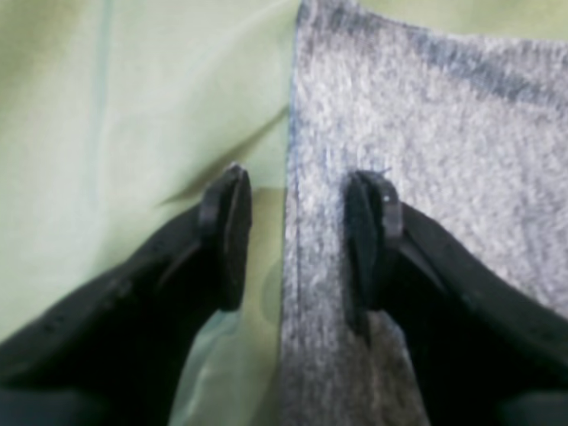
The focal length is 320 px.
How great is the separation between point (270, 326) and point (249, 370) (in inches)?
0.59

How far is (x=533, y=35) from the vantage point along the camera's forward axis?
13.4 cm

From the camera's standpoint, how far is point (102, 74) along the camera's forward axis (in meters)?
0.134

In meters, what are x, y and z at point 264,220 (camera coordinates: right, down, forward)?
(-0.006, 0.003, 0.111)

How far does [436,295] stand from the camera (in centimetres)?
6.6

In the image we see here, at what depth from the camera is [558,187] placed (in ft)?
0.370

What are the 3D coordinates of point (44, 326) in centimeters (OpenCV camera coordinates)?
(-4.2, 2.0, 5.9)

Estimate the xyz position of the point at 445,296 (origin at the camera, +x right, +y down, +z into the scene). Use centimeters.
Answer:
(3.3, 1.7, 6.3)

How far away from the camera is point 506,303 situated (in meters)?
0.057

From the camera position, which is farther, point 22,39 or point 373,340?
point 22,39

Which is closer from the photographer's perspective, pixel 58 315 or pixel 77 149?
pixel 58 315

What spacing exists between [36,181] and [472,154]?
164 mm

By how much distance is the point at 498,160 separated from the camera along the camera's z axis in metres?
0.116

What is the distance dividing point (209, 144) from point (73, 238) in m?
0.059

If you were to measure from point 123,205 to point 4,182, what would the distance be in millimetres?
49

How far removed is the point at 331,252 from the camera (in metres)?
0.104

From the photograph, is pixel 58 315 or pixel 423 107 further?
pixel 423 107

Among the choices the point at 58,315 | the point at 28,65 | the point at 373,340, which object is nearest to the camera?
the point at 58,315

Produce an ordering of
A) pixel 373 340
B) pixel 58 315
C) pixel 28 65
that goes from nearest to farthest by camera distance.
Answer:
1. pixel 58 315
2. pixel 373 340
3. pixel 28 65

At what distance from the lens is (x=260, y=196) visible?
0.116m

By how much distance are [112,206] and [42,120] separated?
4.9 cm

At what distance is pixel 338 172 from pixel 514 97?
0.080m

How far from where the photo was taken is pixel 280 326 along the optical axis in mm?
104
